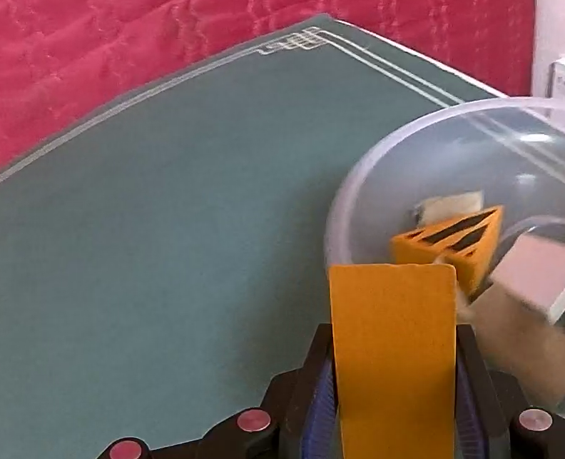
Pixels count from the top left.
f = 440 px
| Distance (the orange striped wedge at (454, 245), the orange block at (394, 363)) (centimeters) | 9.4 |
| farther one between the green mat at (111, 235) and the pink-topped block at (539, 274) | green mat |
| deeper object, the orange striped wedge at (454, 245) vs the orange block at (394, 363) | orange striped wedge |
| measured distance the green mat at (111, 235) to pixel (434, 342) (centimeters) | 26.6 |
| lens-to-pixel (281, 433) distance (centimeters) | 7.7 |
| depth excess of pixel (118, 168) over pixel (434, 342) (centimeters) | 27.7 |
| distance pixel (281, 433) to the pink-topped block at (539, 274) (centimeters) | 13.6 |
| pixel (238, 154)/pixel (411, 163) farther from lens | pixel (238, 154) |
